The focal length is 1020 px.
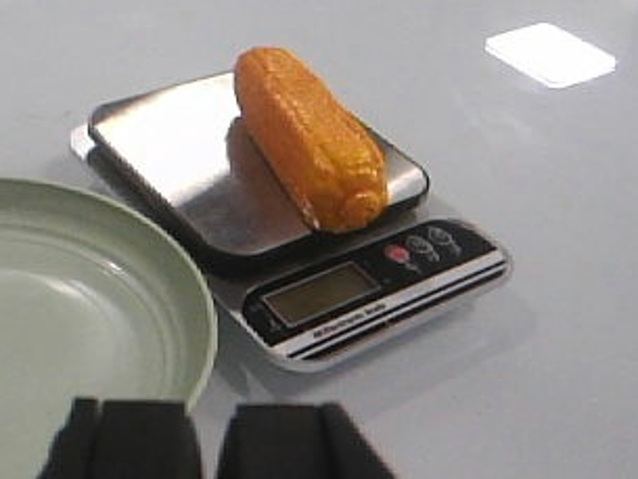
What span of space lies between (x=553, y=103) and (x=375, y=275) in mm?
265

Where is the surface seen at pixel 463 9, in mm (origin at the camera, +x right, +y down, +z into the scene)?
(108, -173, 788)

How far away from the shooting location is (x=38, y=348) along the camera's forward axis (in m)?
0.431

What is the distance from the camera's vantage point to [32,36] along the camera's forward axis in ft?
2.168

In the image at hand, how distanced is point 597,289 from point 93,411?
463mm

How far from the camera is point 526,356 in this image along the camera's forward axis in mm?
491

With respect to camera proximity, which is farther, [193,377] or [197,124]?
[197,124]

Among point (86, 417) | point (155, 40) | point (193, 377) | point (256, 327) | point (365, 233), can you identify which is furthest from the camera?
point (155, 40)

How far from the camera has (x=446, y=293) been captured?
0.480m

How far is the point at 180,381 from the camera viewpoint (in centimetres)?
41.5

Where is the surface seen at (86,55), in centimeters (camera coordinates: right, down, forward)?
(-15.0, -11.9, 65.2)

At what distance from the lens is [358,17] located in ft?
2.472

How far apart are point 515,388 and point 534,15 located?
40.5cm

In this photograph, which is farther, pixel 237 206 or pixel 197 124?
pixel 197 124

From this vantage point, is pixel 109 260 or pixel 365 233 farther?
pixel 365 233

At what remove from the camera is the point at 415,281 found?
0.484 meters

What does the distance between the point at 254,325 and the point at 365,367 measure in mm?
59

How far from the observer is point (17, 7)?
0.689 metres

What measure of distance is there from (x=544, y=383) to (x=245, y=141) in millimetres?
188

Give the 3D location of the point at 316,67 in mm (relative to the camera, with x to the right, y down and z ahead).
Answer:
(-2, -114, 684)

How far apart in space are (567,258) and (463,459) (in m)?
0.163

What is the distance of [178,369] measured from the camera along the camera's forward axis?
42.4cm

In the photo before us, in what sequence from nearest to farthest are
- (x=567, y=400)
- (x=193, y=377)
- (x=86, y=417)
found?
1. (x=86, y=417)
2. (x=193, y=377)
3. (x=567, y=400)
